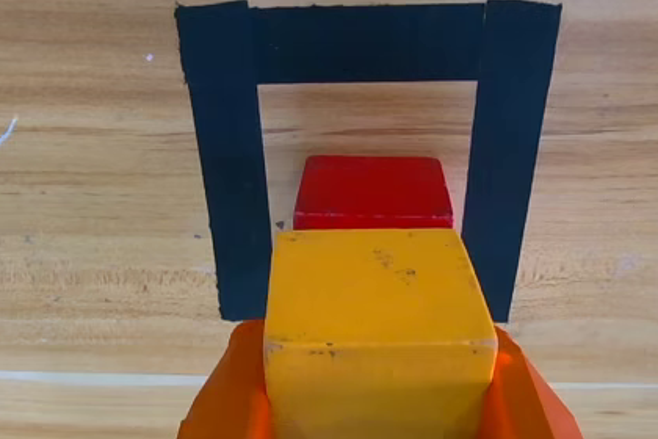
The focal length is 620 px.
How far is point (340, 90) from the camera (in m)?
0.17
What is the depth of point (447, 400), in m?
0.12
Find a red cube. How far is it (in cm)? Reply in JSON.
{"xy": [375, 193], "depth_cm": 16.3}
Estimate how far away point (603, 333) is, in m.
0.22
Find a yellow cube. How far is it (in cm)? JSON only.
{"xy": [378, 334], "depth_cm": 11.9}
